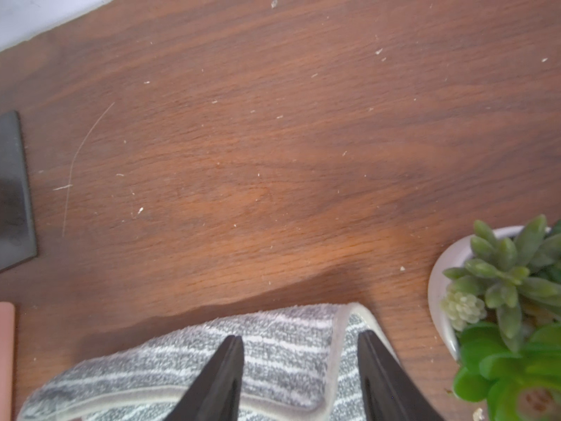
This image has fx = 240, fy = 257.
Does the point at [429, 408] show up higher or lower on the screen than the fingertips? lower
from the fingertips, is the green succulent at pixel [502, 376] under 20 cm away yes
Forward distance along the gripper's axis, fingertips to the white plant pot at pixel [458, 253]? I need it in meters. 0.043 m
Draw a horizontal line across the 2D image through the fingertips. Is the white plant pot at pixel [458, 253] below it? no
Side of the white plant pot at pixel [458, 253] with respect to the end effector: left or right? right
